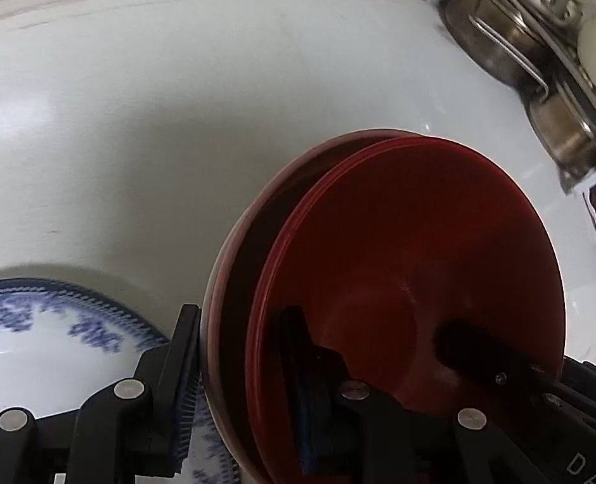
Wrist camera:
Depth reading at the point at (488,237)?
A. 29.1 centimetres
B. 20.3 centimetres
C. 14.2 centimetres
C.

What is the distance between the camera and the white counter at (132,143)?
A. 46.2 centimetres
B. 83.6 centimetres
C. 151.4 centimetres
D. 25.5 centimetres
D.

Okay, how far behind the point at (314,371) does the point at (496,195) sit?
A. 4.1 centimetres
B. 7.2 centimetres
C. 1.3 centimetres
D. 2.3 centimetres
A.

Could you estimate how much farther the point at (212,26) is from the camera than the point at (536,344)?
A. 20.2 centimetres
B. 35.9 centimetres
A.

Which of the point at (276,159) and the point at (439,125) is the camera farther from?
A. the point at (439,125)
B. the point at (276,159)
A.

